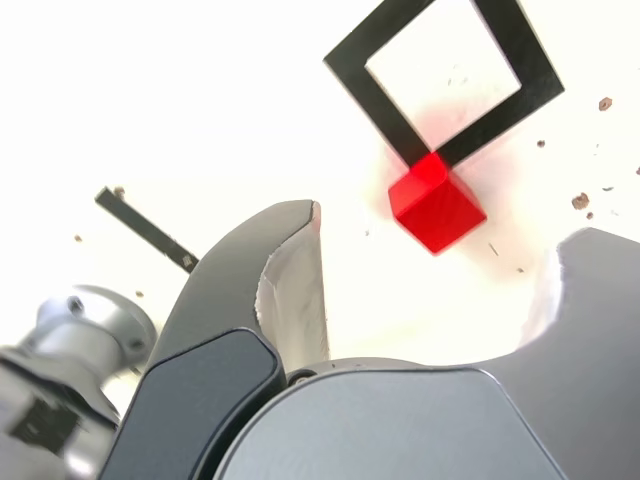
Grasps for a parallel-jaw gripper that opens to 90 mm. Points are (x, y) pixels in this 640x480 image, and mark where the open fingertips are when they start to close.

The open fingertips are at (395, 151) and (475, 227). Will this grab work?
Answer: Yes

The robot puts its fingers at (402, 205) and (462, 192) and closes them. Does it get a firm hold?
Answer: No

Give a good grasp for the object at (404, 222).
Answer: [[396, 228], [471, 159]]

